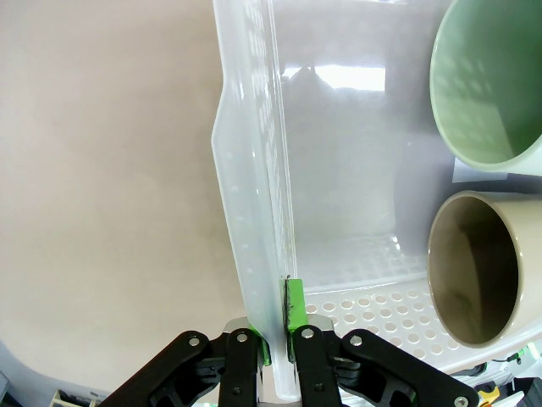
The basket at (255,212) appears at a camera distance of 8.8 centimeters.
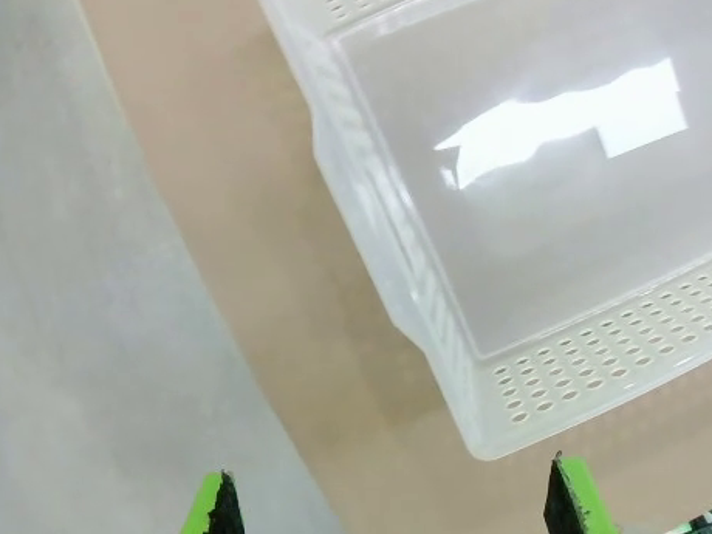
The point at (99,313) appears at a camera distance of 125.3 centimeters.
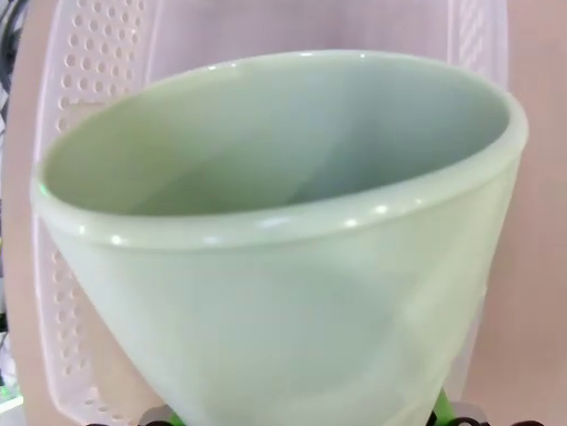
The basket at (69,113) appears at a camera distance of 20.2 centimeters.
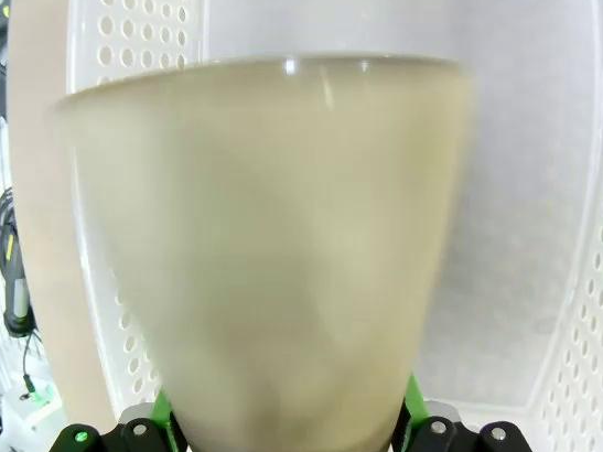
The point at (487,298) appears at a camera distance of 17.0 centimeters.
